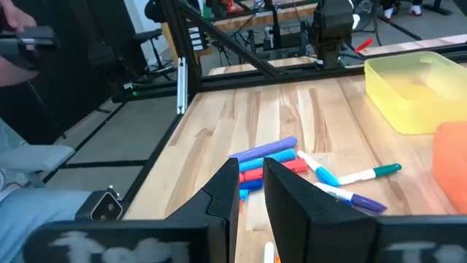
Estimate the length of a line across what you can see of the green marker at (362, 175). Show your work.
Actual size ~ 8.6 cm
Edges: (339, 182), (400, 166)
Apparent size = sqrt((400 - 339)**2 + (182 - 166)**2) = 63 px
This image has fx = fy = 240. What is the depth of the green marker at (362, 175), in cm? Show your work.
Distance = focal length * actual size / apparent size = 240 * 8.6 / 63 = 32.8 cm
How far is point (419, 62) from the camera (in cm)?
48.0
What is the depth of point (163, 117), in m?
2.586
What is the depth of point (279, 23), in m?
1.552
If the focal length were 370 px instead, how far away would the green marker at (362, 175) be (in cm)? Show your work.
Distance = focal length * actual size / apparent size = 370 * 8.6 / 63 = 50.5 cm
